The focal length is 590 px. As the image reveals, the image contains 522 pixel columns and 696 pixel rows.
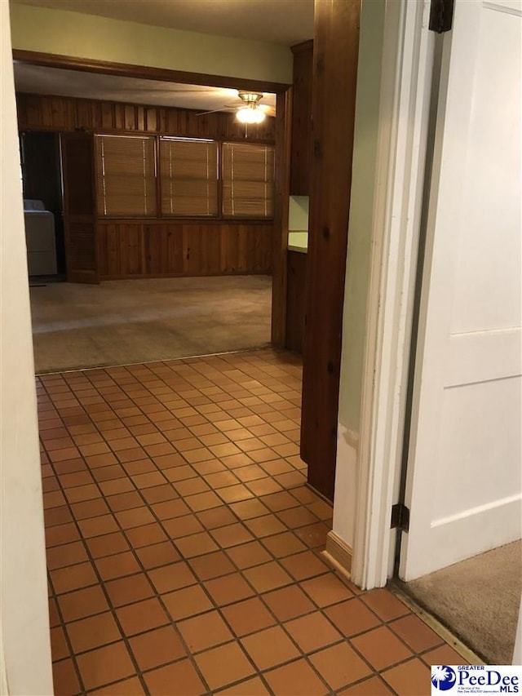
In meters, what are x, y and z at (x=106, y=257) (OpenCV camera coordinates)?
(-2.17, -1.27, 8.33)

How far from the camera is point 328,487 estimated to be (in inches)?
99.8

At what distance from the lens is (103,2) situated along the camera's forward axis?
142 inches

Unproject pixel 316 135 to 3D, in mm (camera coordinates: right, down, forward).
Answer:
(222, -842, 2352)

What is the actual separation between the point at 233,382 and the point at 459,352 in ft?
7.71

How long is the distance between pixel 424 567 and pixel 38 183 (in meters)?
8.71

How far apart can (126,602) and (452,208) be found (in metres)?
1.58

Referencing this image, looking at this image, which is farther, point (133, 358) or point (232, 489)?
point (133, 358)

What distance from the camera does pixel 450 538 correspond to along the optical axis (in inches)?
81.6

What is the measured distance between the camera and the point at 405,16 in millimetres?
1575

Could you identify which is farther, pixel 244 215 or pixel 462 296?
pixel 244 215

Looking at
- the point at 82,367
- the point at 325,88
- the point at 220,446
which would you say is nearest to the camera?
the point at 325,88

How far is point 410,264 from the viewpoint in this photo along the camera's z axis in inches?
69.6

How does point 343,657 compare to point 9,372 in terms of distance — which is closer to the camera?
point 9,372

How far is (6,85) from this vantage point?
101cm

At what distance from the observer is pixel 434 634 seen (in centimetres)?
177

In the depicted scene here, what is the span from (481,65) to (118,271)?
7.26 metres

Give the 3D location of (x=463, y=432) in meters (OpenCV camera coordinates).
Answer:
(0.69, 0.29, 2.01)

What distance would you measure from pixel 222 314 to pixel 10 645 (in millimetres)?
5202

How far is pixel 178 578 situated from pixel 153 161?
7.27 meters

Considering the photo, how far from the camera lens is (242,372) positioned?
432 cm

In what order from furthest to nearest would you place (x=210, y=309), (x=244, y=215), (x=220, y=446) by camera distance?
(x=244, y=215), (x=210, y=309), (x=220, y=446)

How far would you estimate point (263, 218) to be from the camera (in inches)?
366
